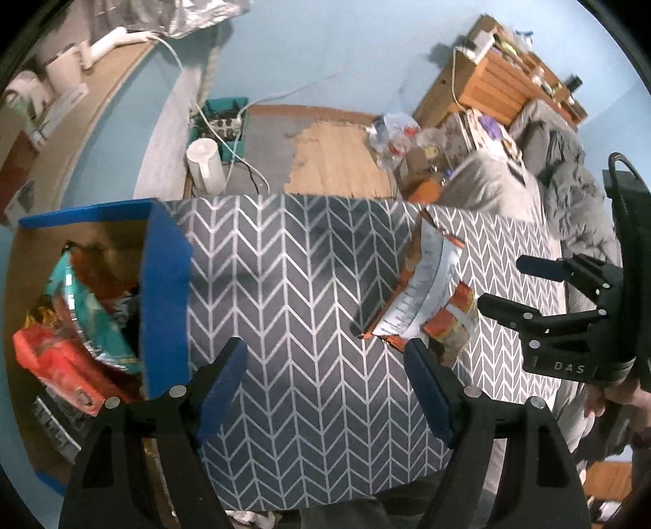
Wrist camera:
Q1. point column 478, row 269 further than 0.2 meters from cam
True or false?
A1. true

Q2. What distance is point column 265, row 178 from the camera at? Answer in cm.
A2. 104

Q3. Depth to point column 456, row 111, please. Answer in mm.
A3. 903

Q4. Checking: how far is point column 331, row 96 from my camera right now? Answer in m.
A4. 1.07

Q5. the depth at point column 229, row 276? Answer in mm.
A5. 252

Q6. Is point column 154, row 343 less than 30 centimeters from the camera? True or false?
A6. true

